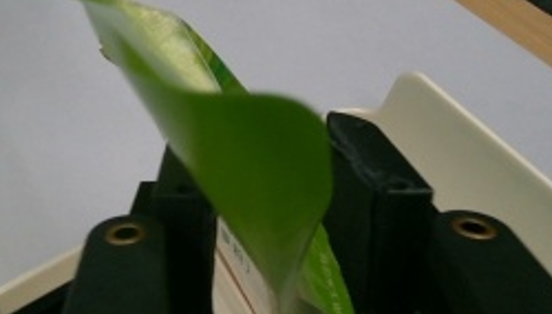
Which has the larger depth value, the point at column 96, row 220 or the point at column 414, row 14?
point at column 414, row 14

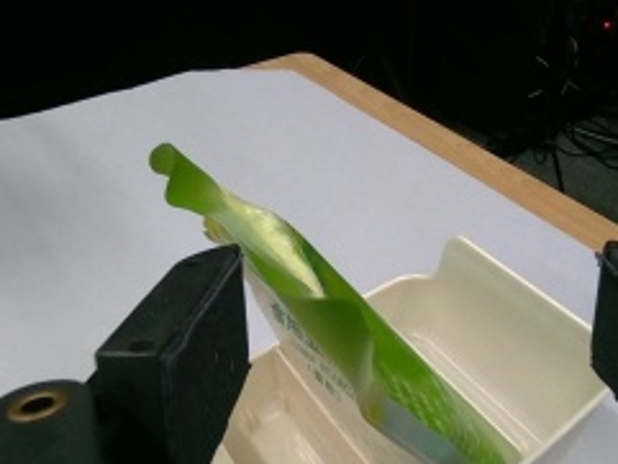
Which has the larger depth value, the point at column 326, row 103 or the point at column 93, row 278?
point at column 326, row 103

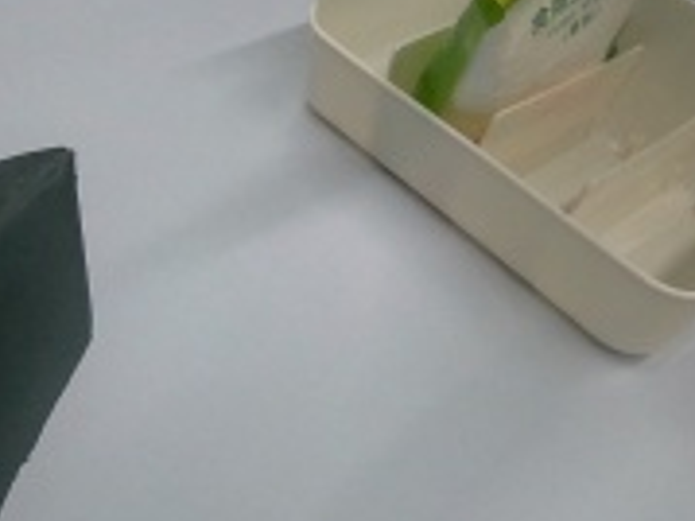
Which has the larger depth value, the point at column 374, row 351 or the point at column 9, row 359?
point at column 374, row 351

